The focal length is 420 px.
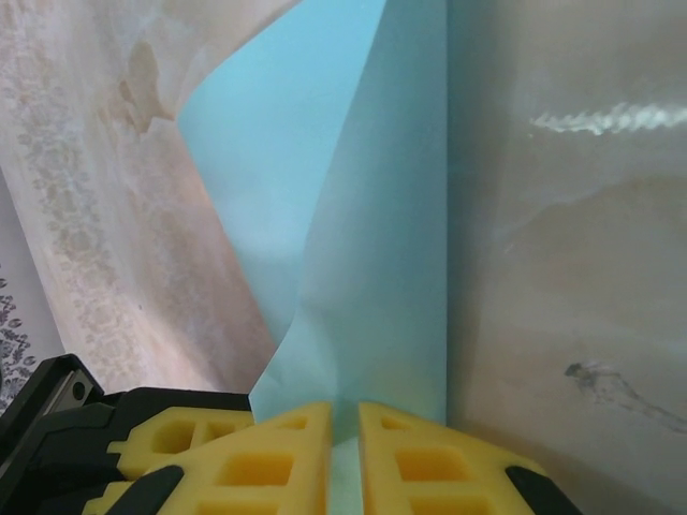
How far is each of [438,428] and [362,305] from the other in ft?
0.086

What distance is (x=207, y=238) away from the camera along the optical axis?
14.4cm

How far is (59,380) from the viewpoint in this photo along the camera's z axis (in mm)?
134

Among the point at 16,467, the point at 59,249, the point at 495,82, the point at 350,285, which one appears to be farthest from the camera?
the point at 59,249

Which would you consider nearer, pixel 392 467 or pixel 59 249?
pixel 392 467

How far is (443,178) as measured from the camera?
69 mm

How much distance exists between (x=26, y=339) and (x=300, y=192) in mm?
664

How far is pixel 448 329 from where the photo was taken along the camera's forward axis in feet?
0.261

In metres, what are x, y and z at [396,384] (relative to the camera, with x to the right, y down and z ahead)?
(0.011, 0.025, 0.086)

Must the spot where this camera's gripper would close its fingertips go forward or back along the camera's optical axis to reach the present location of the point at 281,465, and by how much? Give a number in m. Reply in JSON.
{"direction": "back", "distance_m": 0.023}

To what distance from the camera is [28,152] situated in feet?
1.128

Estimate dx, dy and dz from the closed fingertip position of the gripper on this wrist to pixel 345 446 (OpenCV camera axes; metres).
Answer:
(0.000, 0.007, 0.003)

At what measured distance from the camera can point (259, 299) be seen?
0.129 m

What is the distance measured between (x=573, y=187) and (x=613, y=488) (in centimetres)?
4.7

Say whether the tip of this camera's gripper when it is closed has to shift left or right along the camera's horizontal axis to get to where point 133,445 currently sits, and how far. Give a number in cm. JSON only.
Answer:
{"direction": "left", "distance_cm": 5.5}

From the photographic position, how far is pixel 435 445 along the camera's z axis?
70 millimetres

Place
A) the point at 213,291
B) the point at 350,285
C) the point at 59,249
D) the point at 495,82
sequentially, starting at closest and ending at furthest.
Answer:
1. the point at 495,82
2. the point at 350,285
3. the point at 213,291
4. the point at 59,249

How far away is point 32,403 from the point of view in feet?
0.399

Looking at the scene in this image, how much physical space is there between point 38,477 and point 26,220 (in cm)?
48.5

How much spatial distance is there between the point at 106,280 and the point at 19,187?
26.6cm

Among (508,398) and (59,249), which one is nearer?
(508,398)

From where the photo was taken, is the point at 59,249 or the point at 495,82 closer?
the point at 495,82

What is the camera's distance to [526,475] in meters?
0.061

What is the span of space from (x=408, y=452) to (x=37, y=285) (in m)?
0.668

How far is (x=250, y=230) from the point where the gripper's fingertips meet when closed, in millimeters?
58

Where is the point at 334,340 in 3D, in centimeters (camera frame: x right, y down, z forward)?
(-0.2, 1.6, 8.8)

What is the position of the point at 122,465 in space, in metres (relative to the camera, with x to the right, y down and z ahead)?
(-0.055, 0.051, 0.104)
